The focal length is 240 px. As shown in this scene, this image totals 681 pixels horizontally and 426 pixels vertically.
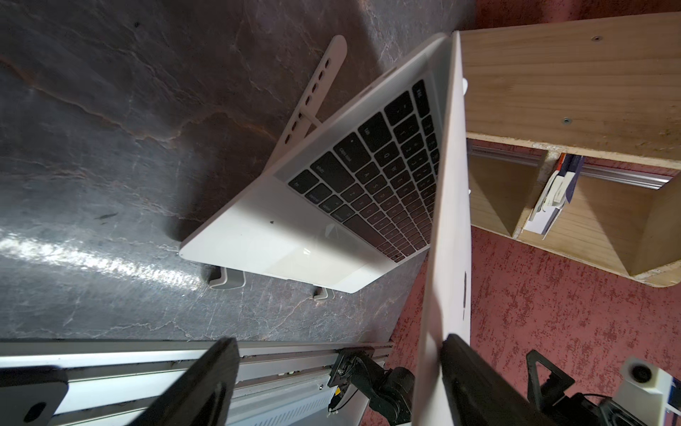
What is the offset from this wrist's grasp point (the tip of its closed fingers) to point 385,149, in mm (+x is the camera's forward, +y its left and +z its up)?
(72, -33, 91)

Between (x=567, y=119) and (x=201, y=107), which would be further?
(x=567, y=119)

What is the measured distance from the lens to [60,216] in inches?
5.12

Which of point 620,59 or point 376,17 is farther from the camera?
point 620,59

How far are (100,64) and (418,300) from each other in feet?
2.92

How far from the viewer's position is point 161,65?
0.14 m

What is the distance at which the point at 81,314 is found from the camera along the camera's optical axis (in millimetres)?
149

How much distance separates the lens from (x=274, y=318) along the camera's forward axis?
0.970 ft

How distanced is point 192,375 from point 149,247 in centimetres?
13.1

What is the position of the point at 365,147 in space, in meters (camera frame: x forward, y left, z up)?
(0.160, -0.019, 0.040)

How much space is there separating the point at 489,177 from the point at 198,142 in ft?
2.49

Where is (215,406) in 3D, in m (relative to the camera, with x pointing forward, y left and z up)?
(0.081, 0.042, -0.062)

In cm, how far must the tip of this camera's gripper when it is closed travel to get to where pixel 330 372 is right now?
44.8

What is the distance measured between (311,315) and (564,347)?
28.59 inches

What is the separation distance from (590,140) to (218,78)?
413 mm

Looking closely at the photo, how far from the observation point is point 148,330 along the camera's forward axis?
183mm

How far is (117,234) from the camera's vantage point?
0.15 meters

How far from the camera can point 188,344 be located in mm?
215

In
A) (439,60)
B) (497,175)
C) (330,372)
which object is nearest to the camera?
(439,60)

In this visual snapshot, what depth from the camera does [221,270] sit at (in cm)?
20.3

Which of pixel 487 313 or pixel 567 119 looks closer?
pixel 567 119

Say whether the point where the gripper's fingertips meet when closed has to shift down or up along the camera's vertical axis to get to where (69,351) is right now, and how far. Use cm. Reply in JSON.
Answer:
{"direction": "down", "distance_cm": 3.1}

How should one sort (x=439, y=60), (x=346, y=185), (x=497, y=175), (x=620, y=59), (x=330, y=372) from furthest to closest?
1. (x=497, y=175)
2. (x=330, y=372)
3. (x=620, y=59)
4. (x=346, y=185)
5. (x=439, y=60)

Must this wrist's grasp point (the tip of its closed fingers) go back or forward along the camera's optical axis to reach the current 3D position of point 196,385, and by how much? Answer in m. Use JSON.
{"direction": "back", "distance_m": 0.026}

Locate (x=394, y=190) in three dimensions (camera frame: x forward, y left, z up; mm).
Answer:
(216, -51, 17)

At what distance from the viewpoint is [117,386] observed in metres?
0.17

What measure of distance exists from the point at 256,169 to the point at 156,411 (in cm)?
17.7
